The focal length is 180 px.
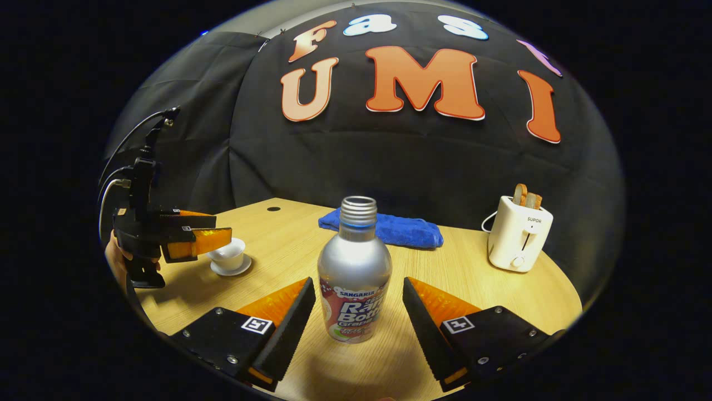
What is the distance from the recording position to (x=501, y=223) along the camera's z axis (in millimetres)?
291

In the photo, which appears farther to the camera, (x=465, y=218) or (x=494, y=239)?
(x=465, y=218)

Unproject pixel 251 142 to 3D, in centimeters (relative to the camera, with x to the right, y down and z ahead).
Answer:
(-42.1, -35.8, 62.2)

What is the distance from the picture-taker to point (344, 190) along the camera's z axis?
60.2cm

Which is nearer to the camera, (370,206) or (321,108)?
(370,206)

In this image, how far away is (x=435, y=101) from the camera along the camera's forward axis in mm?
357

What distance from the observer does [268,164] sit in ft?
2.176

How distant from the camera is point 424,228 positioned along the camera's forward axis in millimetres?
426

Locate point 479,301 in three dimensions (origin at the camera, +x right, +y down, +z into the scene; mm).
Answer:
(209, 155, 216)

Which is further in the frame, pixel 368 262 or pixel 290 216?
pixel 290 216

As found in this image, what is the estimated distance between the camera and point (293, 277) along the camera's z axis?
0.285 meters

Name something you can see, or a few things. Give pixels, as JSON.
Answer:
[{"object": "white toaster", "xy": [520, 234]}, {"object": "teacup", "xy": [229, 257]}, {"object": "silver water bottle", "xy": [354, 278]}]

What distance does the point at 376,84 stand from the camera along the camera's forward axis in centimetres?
39.5

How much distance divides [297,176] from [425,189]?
45.1 cm

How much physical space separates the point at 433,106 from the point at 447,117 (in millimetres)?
51

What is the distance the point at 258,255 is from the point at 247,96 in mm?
758

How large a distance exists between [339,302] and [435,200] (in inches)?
18.22

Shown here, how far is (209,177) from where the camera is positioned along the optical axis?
0.646 m
